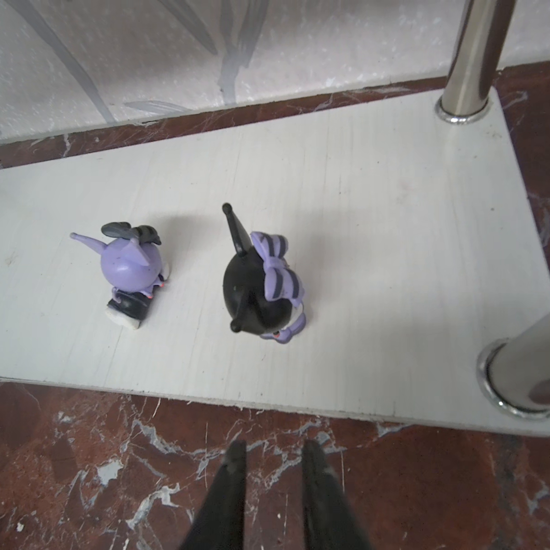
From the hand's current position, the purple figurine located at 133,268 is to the left.
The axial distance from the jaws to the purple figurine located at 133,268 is 10 cm.
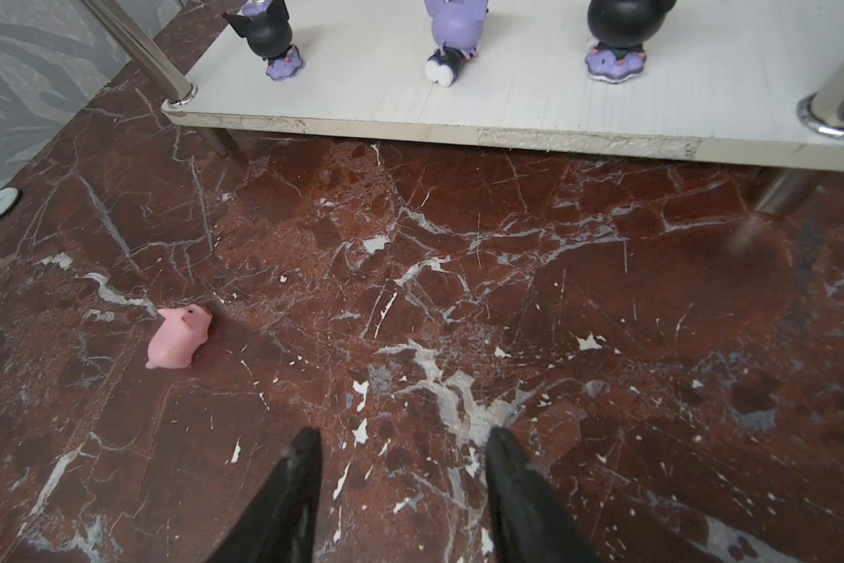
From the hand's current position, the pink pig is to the left.
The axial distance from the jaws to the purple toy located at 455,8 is 22 cm.
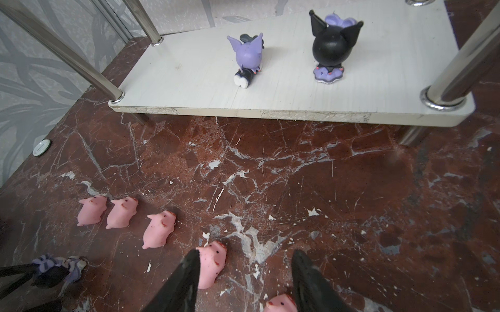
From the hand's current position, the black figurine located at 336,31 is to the right.
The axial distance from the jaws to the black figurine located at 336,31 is 14 cm.
